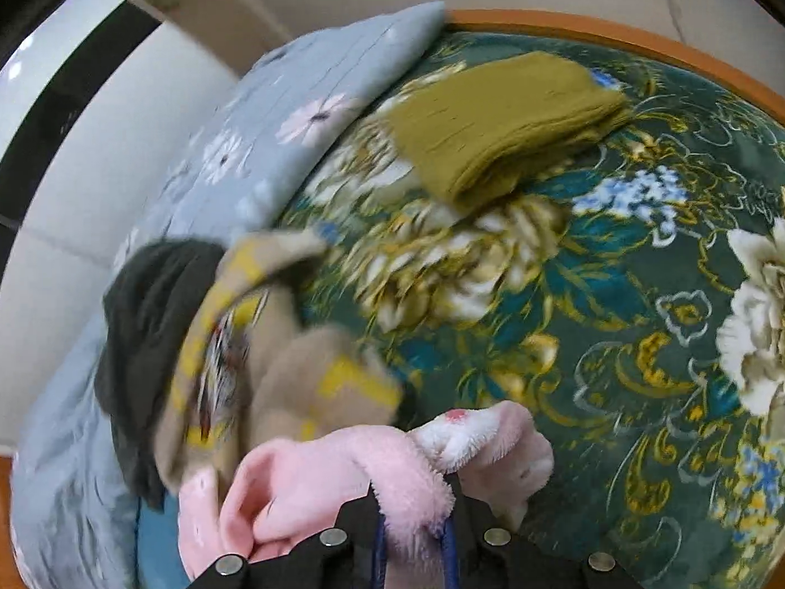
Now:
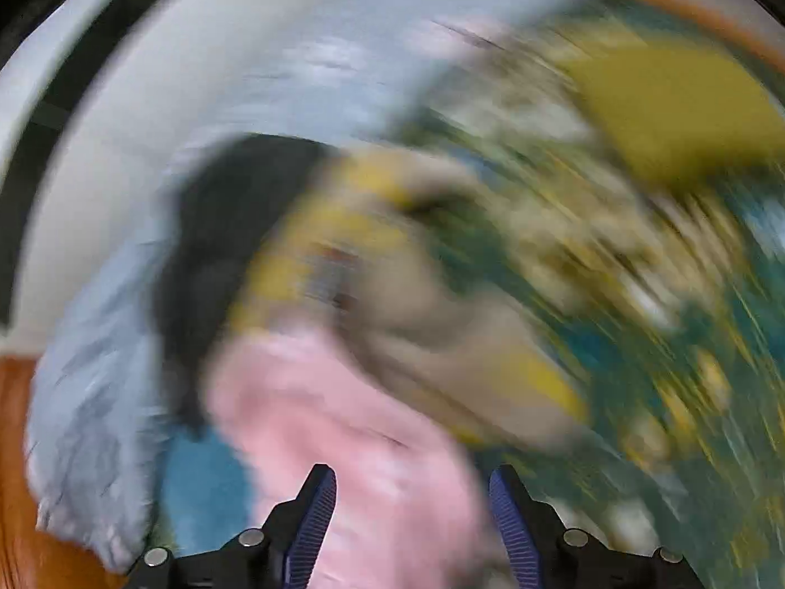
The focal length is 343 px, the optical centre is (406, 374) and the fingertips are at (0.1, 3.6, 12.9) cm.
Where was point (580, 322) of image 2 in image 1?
[406, 333]
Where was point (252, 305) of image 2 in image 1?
[178, 386]
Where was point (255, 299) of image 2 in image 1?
[179, 380]
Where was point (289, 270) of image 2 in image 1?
[200, 347]
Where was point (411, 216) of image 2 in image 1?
[279, 284]
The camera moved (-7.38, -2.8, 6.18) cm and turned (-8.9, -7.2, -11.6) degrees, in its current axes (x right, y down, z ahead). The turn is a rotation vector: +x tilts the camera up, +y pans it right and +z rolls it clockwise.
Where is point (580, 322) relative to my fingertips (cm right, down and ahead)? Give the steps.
In image 1: (406, 333)
Lens distortion: too large to triangulate
Depth by eye ≈ 24.4 cm
Right of the camera ≈ 13.7 cm
Down from the camera ≈ -4.1 cm
From the fingertips = (right, down, depth) − fingertips = (13.7, -4.1, 24.4) − (0.1, 3.6, 12.9) = (13.6, -7.7, 11.5) cm
Would closing now pinch that exact spot? no
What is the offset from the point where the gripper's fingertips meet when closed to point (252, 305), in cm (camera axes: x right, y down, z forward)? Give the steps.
In image 1: (178, 386)
Lens distortion: too large to triangulate
Depth by eye ≈ 31.9 cm
Right of the camera ≈ -15.7 cm
Down from the camera ≈ -7.0 cm
From the fingertips = (right, down, depth) − fingertips = (-15.7, -7.0, 31.9) − (0.1, 3.6, 12.9) = (-15.8, -10.6, 19.0) cm
Would closing now pinch that exact spot? no
